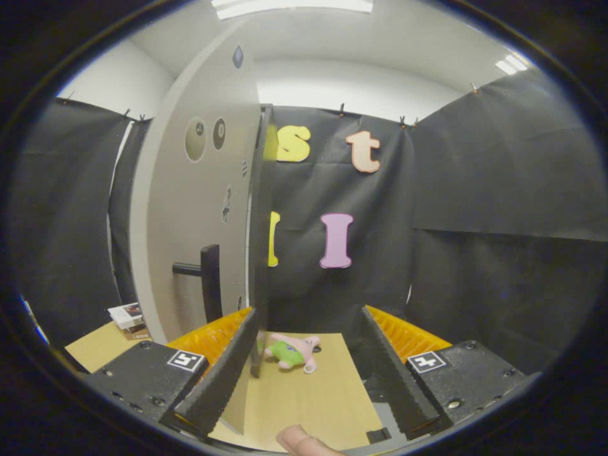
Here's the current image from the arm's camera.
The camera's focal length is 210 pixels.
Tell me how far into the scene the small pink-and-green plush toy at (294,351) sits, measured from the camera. Approximately 62.8 cm.
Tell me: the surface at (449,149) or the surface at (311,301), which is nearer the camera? That would be the surface at (449,149).
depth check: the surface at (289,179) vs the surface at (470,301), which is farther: The surface at (289,179) is deeper.
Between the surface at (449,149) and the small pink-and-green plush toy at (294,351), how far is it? I'd say 120.8 cm.
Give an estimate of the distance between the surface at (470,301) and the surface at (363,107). Roughly 138.4 cm in a straight line.
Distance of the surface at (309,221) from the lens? I'd estimate 105.6 cm.
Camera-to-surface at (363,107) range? Maybe 109.0 cm.
